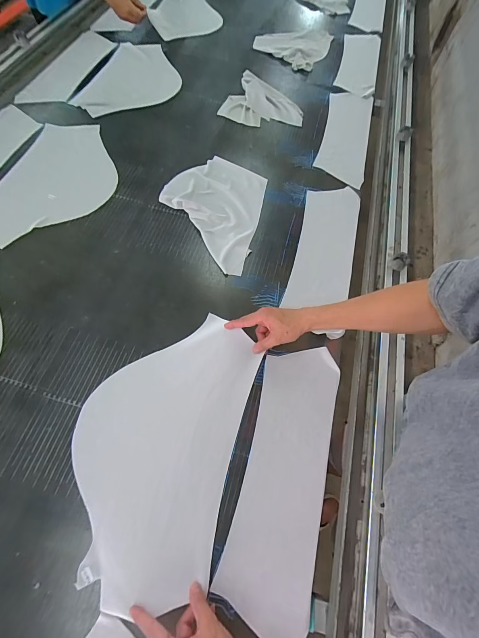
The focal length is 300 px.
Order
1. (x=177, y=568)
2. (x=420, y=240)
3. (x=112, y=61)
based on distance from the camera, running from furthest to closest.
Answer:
(x=420, y=240) > (x=112, y=61) > (x=177, y=568)

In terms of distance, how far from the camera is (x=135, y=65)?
3.353 ft

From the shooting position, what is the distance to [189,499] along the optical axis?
0.511 metres

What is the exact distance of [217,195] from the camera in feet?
2.661

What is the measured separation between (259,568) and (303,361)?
0.359 m

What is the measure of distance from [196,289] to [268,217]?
0.283m

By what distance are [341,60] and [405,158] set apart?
603mm

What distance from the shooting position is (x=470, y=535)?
24.2 centimetres

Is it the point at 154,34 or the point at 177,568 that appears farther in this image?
the point at 154,34

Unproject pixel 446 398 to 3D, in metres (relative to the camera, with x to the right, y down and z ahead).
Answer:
(0.229, 0.089, 0.337)

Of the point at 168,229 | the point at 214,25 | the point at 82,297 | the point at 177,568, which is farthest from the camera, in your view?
the point at 214,25

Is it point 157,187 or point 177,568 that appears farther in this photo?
point 157,187

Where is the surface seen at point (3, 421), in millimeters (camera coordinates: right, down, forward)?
(-429, 186, 552)

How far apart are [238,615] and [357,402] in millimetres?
398

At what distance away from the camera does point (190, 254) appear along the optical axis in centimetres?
72.5

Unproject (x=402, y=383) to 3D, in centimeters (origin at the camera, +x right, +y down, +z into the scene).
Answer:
(31.8, 12.7, 59.4)

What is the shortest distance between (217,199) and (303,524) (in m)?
0.746

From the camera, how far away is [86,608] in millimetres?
448

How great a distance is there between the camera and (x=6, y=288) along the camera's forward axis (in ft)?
2.172

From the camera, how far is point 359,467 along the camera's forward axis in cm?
55.6

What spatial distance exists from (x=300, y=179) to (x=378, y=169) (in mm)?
260

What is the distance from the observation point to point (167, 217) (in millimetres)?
775

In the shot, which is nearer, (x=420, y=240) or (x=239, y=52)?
(x=239, y=52)
